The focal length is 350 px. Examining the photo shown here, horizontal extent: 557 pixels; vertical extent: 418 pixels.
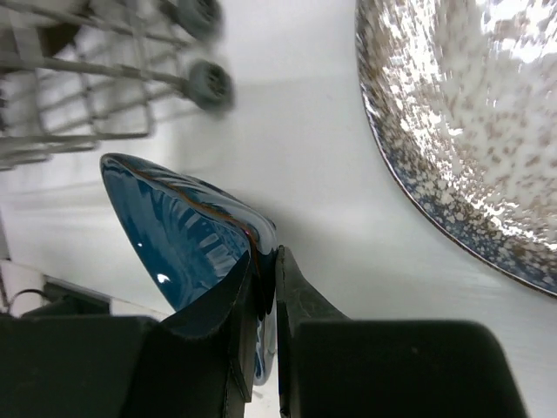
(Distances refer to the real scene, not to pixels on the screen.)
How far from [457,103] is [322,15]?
0.108 metres

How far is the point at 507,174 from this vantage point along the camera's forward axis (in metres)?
0.181

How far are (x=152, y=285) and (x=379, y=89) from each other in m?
0.336

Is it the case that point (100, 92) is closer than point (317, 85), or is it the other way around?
point (317, 85)

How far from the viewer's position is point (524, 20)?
0.540 ft

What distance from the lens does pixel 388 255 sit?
0.235 m

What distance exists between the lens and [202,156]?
0.318 m

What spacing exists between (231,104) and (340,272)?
0.161 m

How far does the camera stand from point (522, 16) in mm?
165

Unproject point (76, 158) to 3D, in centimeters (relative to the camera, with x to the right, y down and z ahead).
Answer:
(-27.0, -7.0, 45.1)

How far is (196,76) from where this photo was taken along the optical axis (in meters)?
0.253

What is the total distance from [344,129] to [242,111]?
0.300 ft

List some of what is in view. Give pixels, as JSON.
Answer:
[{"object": "blue dish", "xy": [178, 233]}]

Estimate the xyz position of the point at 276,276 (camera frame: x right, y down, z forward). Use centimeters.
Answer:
(-0.1, 2.0, 10.7)

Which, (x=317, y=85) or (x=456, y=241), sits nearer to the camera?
(x=456, y=241)

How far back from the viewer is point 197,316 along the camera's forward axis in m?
0.077

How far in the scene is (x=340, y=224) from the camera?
0.824 feet

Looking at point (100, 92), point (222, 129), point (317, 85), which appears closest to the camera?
point (317, 85)
